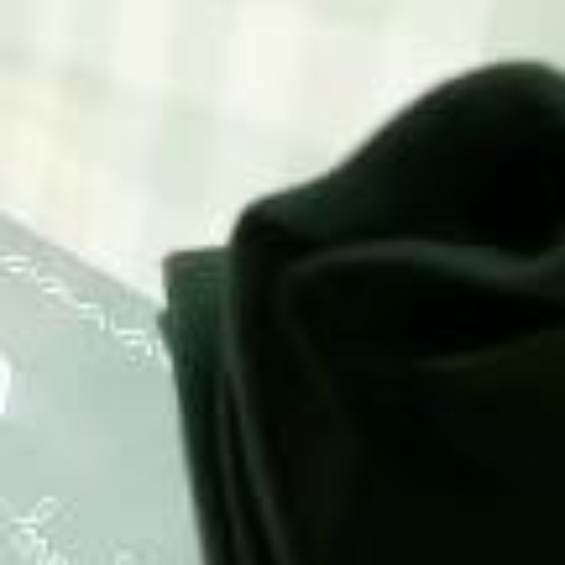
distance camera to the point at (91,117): 20.0 inches
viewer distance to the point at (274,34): 16.3 inches
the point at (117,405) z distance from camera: 19.6 inches
